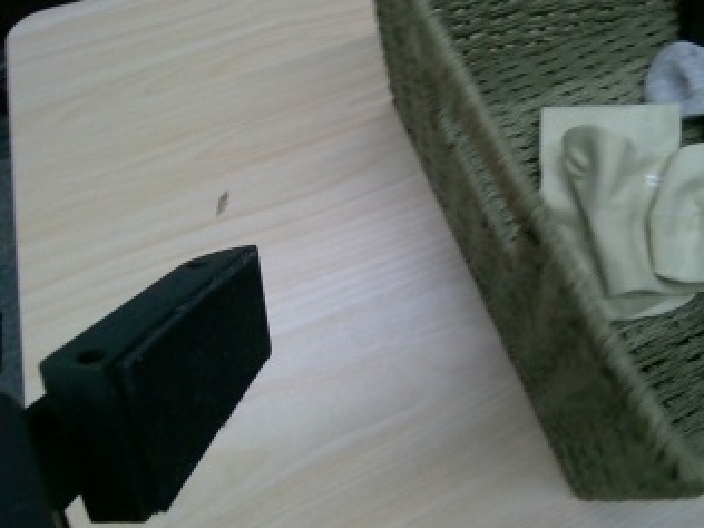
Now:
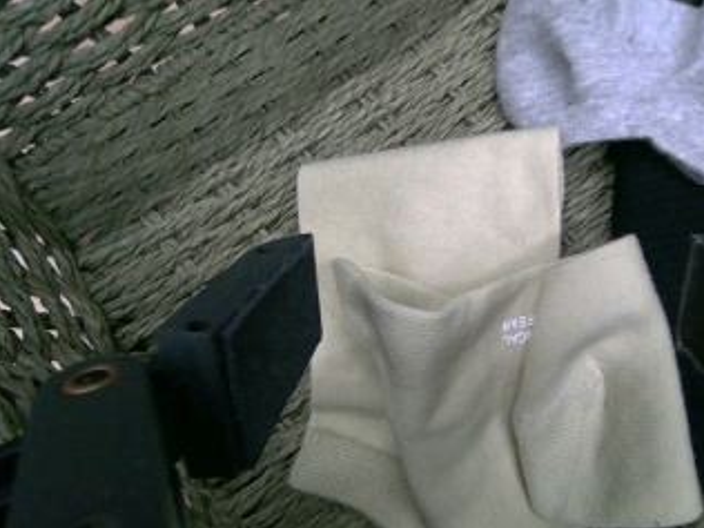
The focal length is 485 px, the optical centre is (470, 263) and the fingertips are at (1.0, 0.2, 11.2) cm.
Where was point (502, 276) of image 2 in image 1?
[647, 154]
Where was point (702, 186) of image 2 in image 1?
out of view
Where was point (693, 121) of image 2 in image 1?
out of view
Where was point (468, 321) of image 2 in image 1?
[630, 164]
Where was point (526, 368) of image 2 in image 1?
[657, 197]
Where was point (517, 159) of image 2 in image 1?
[659, 113]
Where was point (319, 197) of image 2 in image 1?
[551, 119]
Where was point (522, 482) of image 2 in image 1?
[650, 257]
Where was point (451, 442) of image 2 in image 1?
[616, 218]
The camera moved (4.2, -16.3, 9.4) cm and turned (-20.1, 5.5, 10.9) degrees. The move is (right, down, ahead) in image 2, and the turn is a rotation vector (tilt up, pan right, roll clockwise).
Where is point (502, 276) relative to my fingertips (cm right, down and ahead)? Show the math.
Same point in image 1: (647, 154)
Lens distortion: small
Corrected for the turn = (647, 154) rotated by (20.1, -5.5, -10.9) degrees = (576, -75)
Disparity in y = -75 - 276 = -351 px
Pixels from centre = -75 - 263 = -338 px
Depth = (focal length × move down - pixels from centre × move ahead) / disparity = (485 × (-16.3) - (-338) × 9.4) / (-351) = (-7905.5 - (-3177.2)) / (-351) = -4728.3 / (-351) = 13.5 cm
Right of the camera = (x - centre x) × depth / focal length = (502 - 470) × 13.5 / 485 = 0.9 cm
Down from the camera = (y - centre y) × depth / focal length = (276 - 263) × 13.5 / 485 = 0.4 cm
From the fingertips = (right, down, depth) - fingertips = (0.9, 0.4, 13.5) - (1.0, 0.2, 11.2) = (-0.1, 0.2, 2.3) cm
Between the fingers? no
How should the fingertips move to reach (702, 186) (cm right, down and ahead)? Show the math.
Same point in image 1: out of view, so can't triangulate
Depth ≈ 14.7 cm
Right of the camera = (x - centre x) × depth / focal length = (702 - 470) × 14.7 / 485 = 7.0 cm
Down from the camera = (y - centre y) × depth / focal length = (186 - 263) × 14.7 / 485 = -2.3 cm
From the fingertips = (right, down, depth) - fingertips = (7.0, -2.3, 14.7) - (1.0, 0.2, 11.2) = (6.0, -2.5, 3.5) cm
Between the fingers? no
